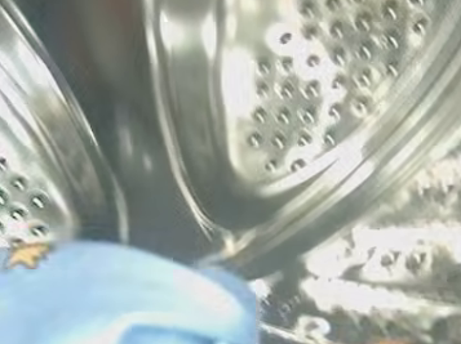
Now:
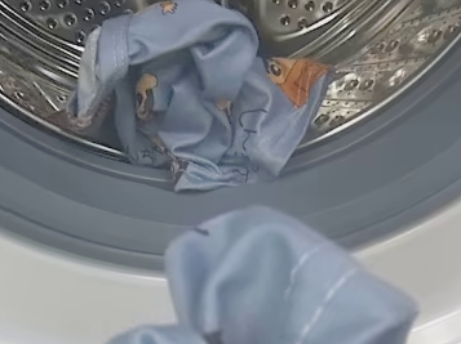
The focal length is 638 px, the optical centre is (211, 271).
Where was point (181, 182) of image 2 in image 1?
out of view
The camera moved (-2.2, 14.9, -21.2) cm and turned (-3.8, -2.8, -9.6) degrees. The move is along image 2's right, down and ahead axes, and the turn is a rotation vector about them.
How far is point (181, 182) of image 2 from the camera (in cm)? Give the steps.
Match in image 1: out of view, so can't triangulate
Estimated depth ≈ 29.5 cm
